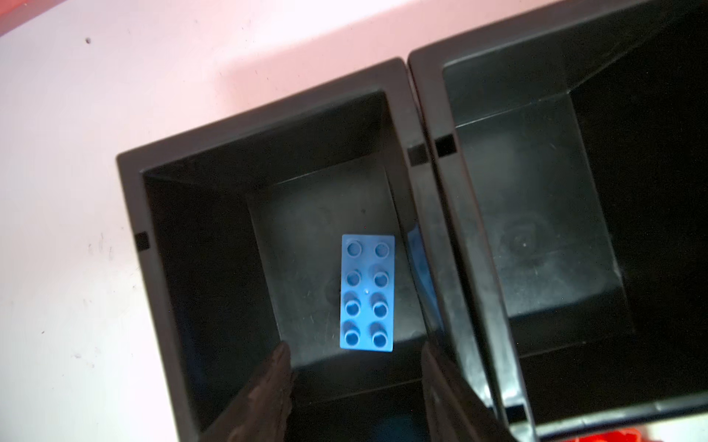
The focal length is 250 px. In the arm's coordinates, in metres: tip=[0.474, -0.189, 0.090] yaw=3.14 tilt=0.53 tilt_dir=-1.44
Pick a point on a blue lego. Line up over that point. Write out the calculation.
Blue lego: pixel (366, 292)
Going straight down, the gripper lands at: (362, 312)
Gap right in the image ~ 0.002 m
Gap up in the image ~ 0.011 m
Image right, in the arm's axes = (cos(yaw), sin(yaw)) = (cos(3.14), sin(3.14)) = (-1.000, 0.002)
Image up, in the arm's axes = (-sin(yaw), cos(yaw)) = (-0.002, -1.000)
Move = gap right * image right + gap up * image up = 0.002 * (-1.000, 0.002) + 0.011 * (-0.002, -1.000) = (-0.002, -0.011) m
Goal = tip + move = (0.474, -0.189) + (-0.002, -0.011) = (0.472, -0.200) m
Length of the move = sqrt((-0.002)**2 + (-0.011)**2) = 0.011 m
Already lined up (within 0.02 m)? 0.011 < 0.02, so yes
